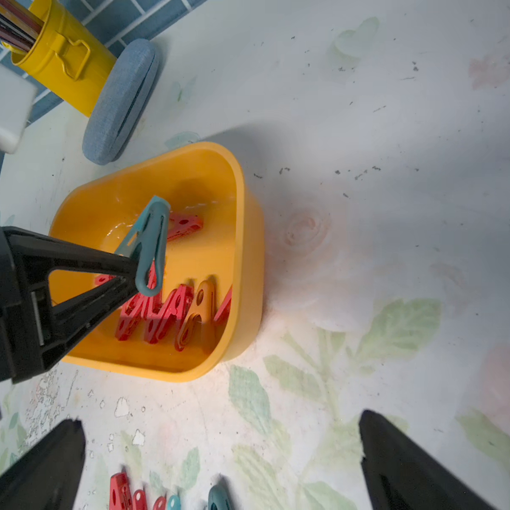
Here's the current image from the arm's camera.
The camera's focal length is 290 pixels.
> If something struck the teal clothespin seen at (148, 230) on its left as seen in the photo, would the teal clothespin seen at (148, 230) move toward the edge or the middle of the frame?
The middle
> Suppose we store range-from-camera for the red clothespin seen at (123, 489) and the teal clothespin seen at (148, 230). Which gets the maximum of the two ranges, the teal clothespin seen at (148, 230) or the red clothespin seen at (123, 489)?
The red clothespin
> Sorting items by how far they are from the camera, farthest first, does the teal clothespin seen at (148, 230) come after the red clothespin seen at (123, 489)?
Yes
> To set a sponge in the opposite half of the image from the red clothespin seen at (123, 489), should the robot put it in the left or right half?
Right
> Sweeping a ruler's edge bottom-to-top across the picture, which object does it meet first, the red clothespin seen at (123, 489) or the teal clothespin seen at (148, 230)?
The red clothespin
